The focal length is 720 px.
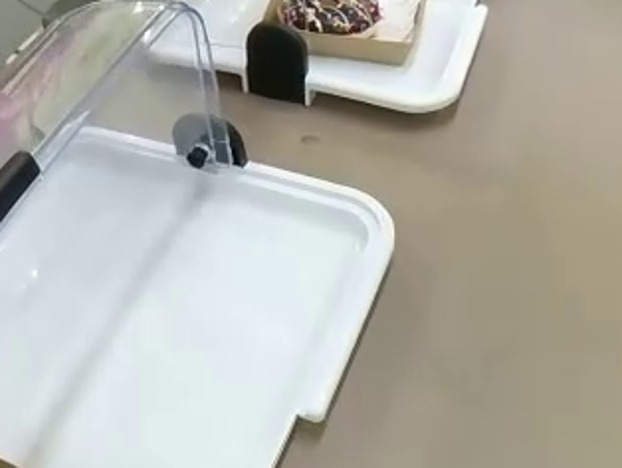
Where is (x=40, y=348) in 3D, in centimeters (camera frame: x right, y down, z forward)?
(-18.6, 7.6, 46.5)

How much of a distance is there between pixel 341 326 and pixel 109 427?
0.16 metres

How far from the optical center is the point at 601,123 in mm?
615

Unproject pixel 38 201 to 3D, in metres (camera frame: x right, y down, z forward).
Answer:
(-0.219, -0.030, 0.553)

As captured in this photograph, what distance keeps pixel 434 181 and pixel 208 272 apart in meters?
0.19

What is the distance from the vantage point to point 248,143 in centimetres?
59.4

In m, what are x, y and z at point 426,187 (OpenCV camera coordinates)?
(0.091, -0.038, 0.561)

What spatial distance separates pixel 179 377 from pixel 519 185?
1.010ft

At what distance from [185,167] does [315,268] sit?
135mm

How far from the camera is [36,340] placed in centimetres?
47.0

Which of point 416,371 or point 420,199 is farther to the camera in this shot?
point 420,199

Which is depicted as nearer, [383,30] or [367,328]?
[367,328]

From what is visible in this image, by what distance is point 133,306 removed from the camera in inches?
19.12

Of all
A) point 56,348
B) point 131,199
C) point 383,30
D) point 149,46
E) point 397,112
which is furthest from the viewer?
point 383,30

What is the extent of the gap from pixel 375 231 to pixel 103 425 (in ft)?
0.74

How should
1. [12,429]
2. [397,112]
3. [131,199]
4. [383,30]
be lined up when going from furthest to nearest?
[383,30]
[397,112]
[131,199]
[12,429]

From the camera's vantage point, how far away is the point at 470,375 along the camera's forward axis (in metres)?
0.46

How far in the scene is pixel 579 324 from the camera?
1.579ft

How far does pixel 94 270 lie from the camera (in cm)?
50.6

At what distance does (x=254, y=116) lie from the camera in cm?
61.5

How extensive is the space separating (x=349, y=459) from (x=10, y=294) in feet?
0.89

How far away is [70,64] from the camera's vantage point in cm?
37.1

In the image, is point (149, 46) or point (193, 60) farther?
point (193, 60)
